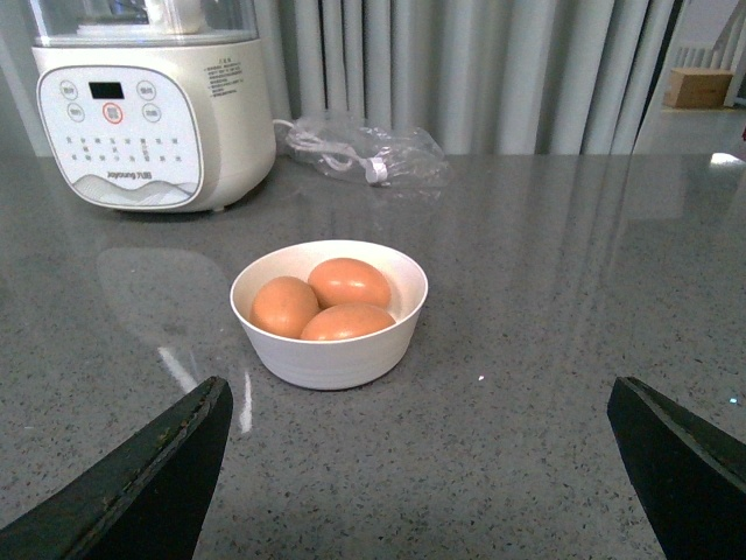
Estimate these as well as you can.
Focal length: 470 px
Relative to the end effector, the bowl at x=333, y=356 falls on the left.
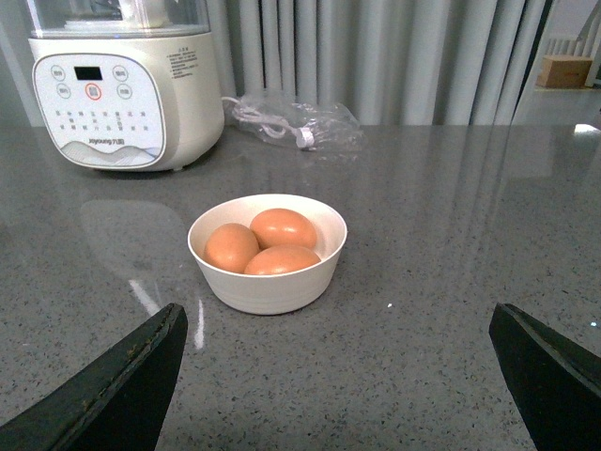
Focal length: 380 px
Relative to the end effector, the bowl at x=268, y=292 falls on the left.
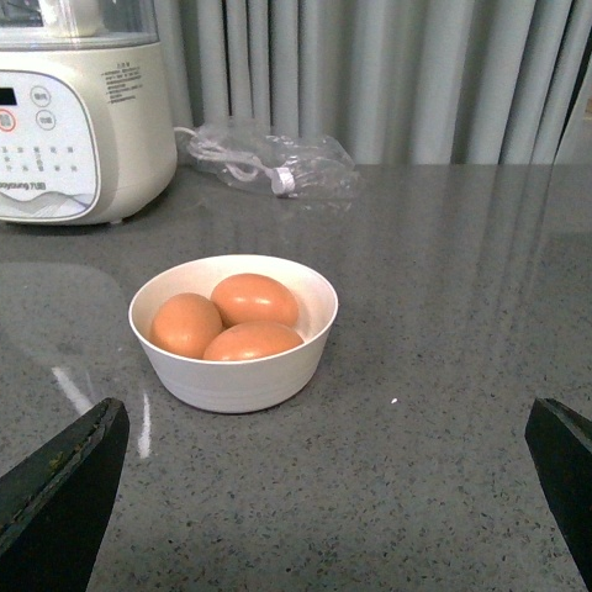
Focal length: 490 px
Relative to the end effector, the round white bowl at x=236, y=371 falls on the left.
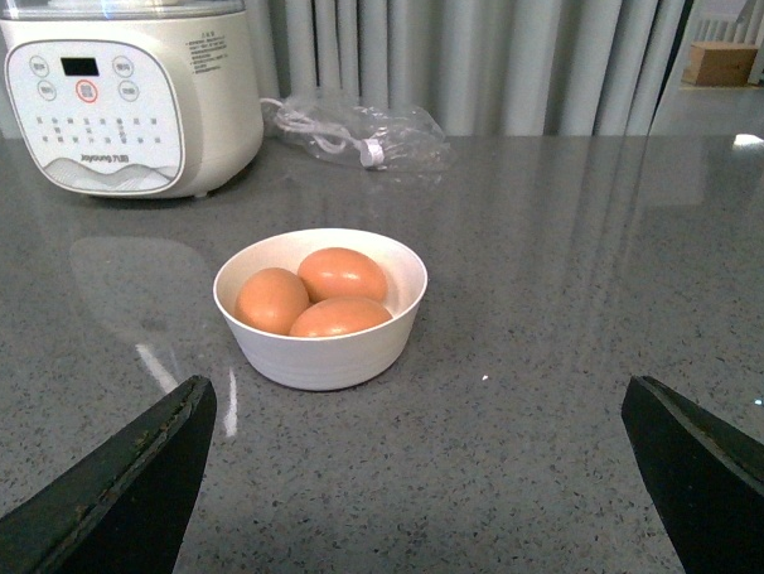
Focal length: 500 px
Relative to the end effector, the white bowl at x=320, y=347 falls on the left.
